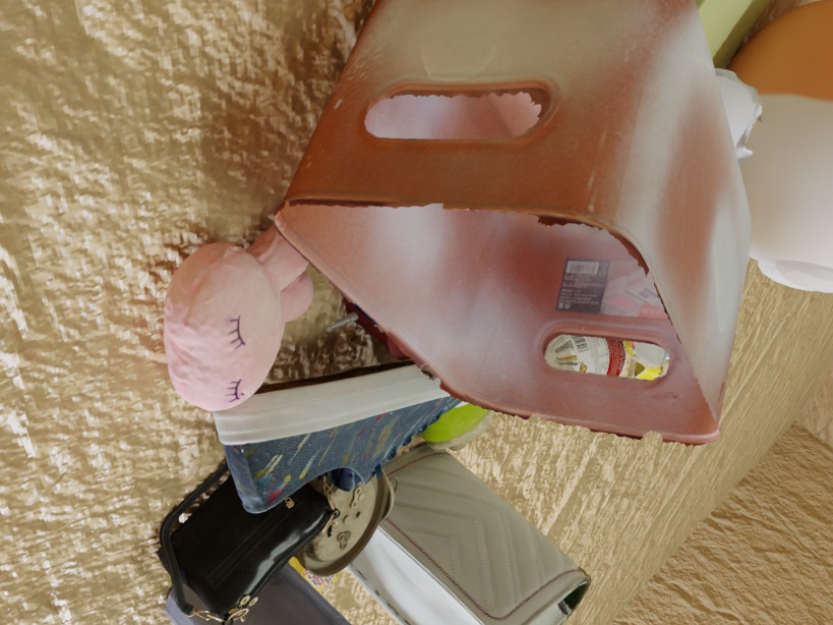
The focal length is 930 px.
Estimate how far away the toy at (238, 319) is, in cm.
51.0
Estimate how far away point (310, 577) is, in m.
0.815
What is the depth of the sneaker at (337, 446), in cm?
63.9
